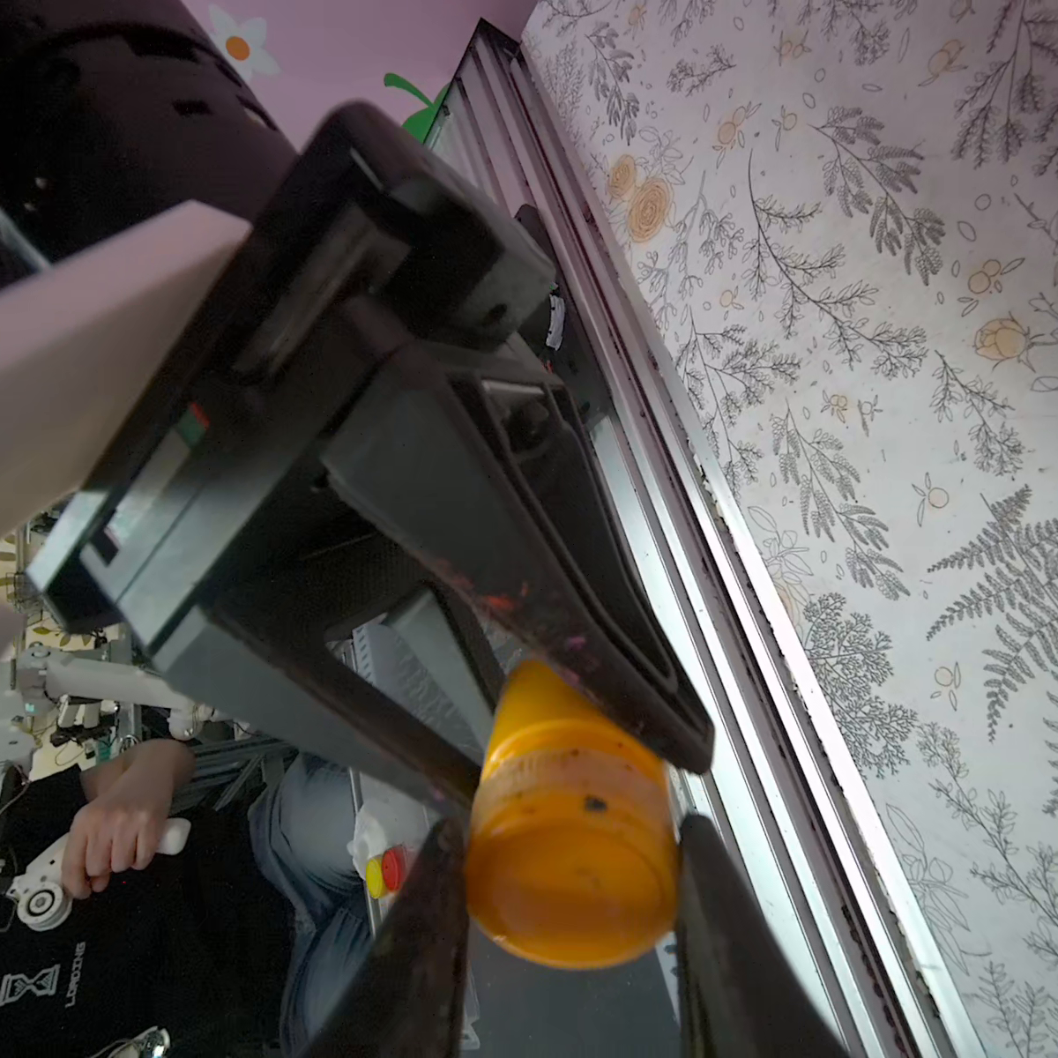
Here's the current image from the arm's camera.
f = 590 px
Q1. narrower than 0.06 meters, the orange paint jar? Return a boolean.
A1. True

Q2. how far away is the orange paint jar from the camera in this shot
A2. 0.080 meters.

